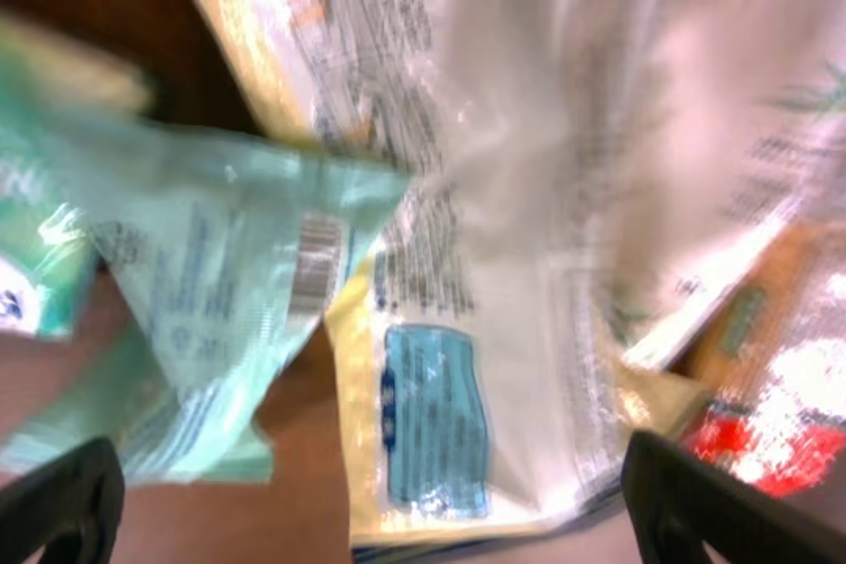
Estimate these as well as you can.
**Camera frame question: should the TCP go up or down to point at the packet at pixel column 234, row 221? Answer in JSON.**
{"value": "up"}

**How far is the packet at pixel column 234, row 221 laterally from where the fingertips are, in centimeters? A rough figure will do. Answer in JSON. Count left as positive.**
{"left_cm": 3}

**Is the gripper going to be short of the packet at pixel column 234, row 221 even after moving 2cm in the direction it points? Answer in JSON.**
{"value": true}

